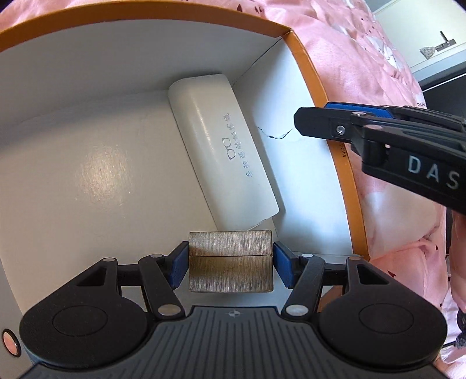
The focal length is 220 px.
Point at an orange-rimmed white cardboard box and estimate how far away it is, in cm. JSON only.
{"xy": [98, 175], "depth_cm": 16.1}
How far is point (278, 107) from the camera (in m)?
0.19
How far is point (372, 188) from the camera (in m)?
0.20
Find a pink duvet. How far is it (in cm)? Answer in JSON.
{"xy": [358, 65], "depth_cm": 21.5}
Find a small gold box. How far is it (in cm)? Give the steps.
Position in the image: (227, 262)
Edges: (229, 231), (231, 292)
Size in pixels = √((231 - 229)² + (292 - 231)²) = 61 px
True size ≈ 3.9 cm
Depth = focal length × true size / size in pixels = 220 × 3.9 / 61 = 14.1 cm
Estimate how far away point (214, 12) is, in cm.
11.1
